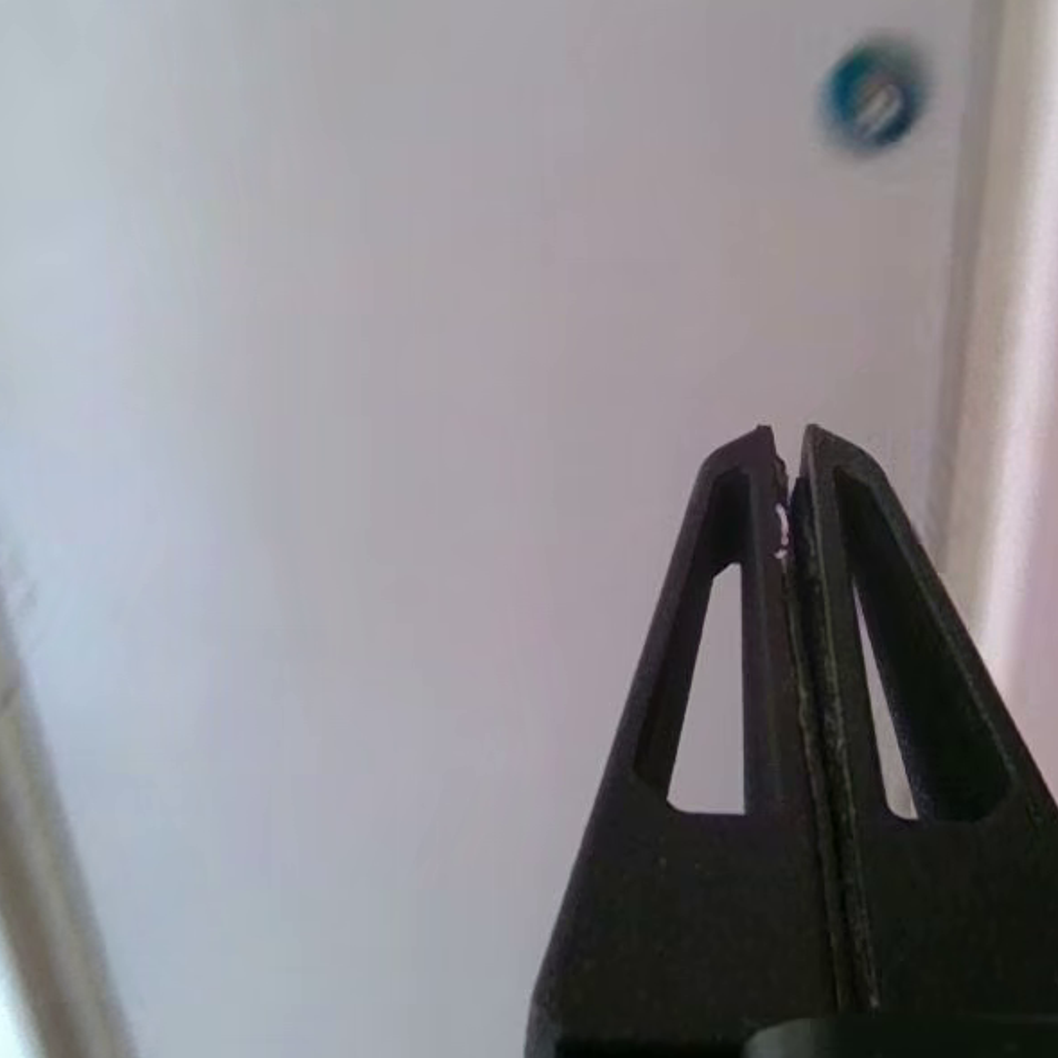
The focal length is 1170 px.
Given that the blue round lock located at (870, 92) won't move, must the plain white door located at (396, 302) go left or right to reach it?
right
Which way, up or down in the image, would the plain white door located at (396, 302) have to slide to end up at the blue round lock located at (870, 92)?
up
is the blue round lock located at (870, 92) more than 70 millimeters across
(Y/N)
N.
